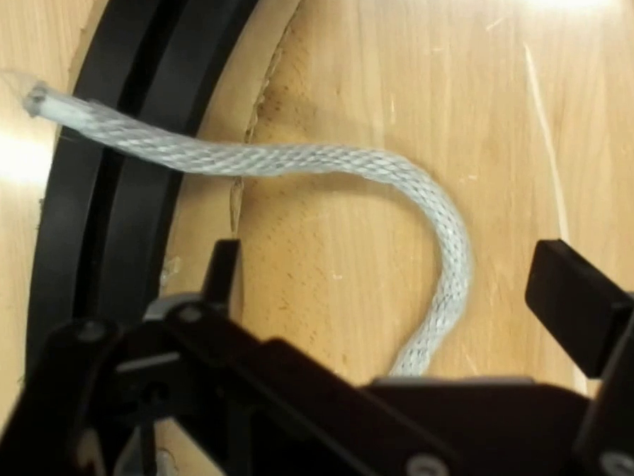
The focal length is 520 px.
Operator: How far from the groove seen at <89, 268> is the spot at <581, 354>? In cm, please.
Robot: 23
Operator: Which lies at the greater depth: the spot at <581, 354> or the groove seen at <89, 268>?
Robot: groove seen at <89, 268>
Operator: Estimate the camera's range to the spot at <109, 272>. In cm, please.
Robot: 27
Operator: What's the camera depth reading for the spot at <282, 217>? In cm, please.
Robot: 33
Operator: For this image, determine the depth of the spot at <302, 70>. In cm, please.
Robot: 33
